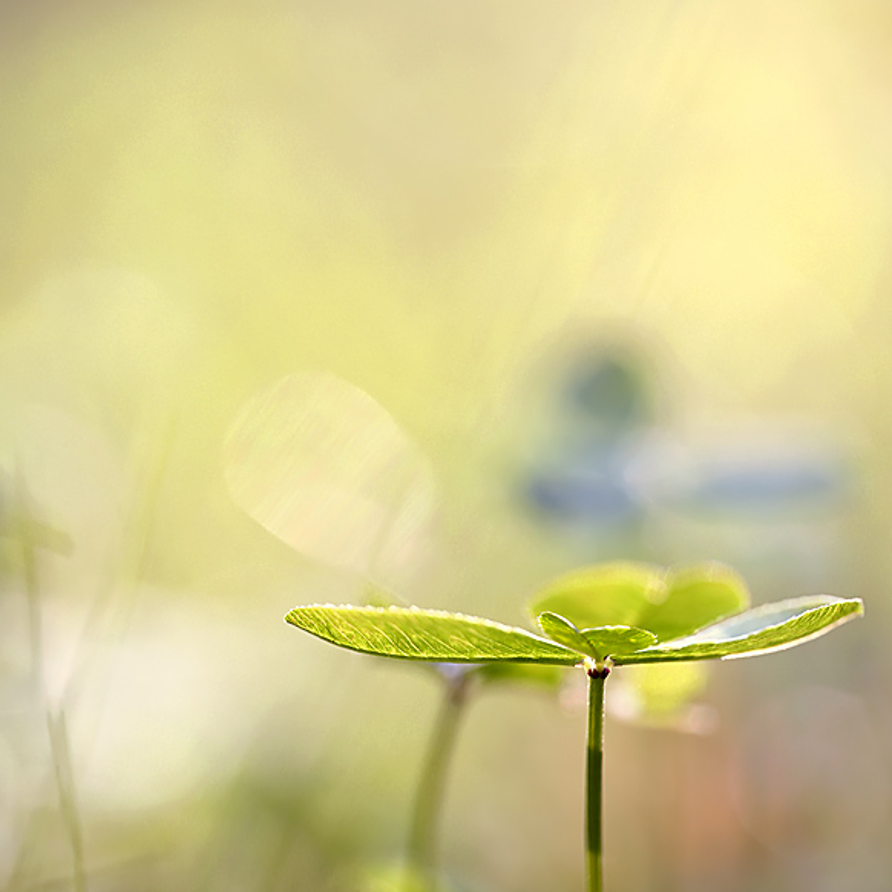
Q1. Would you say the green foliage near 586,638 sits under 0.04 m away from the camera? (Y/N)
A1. N

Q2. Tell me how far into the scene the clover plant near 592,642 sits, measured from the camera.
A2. 0.098 m

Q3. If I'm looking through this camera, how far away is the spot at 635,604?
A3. 0.116 m

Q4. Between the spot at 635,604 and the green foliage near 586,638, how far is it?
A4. 0.019 m

